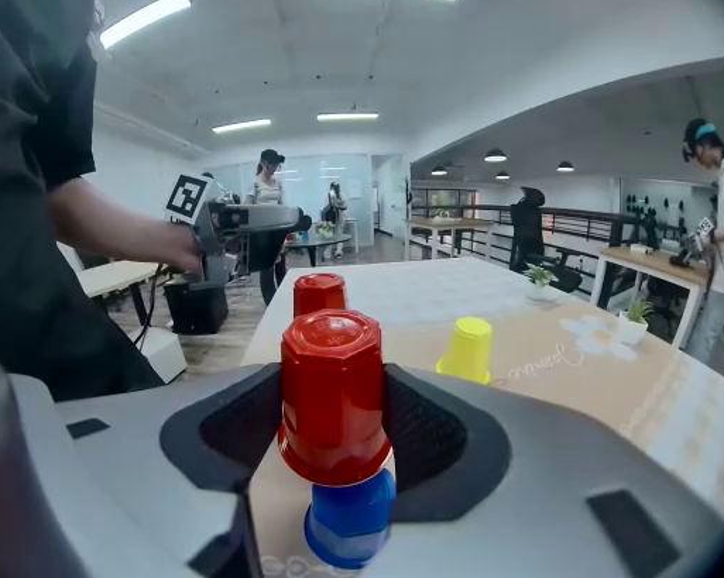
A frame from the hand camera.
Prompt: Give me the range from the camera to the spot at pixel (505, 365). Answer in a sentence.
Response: Looking through the camera, the spot at pixel (505, 365) is about 1.0ft away.

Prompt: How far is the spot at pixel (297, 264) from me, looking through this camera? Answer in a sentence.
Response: The distance from the camera to the spot at pixel (297, 264) is 12.7ft.

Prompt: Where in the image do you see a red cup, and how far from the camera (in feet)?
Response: (335, 395), 0.3ft

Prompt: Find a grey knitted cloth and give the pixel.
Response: No grey knitted cloth in view, so I can't say.

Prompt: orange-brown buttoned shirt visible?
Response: No.

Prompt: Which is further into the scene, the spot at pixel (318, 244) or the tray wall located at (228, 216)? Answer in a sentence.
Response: I can't see the tray wall here.

